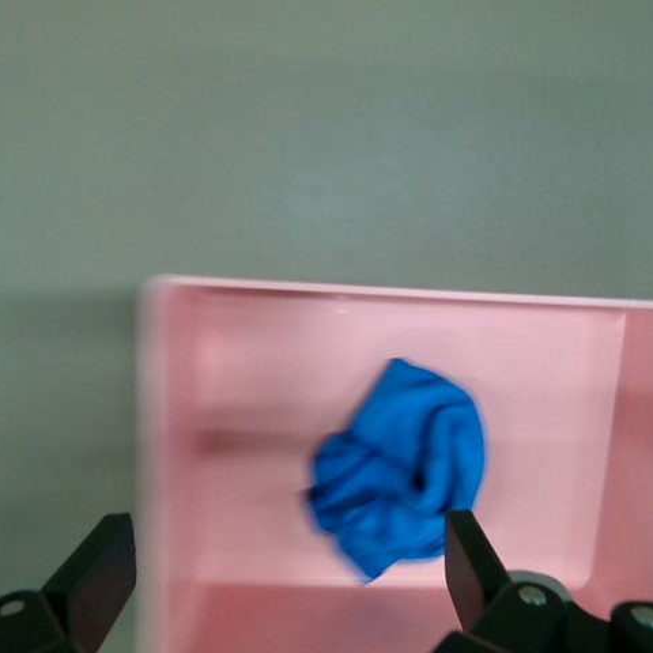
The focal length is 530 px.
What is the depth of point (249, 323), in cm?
35.8
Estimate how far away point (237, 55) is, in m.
0.334
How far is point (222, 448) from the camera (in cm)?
37.0
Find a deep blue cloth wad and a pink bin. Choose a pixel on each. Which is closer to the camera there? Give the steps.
Deep blue cloth wad: pixel (403, 461), depth ≈ 34.7 cm
Pink bin: pixel (172, 449), depth ≈ 30.5 cm
Comparison: 30.5 < 34.7
Answer: pink bin
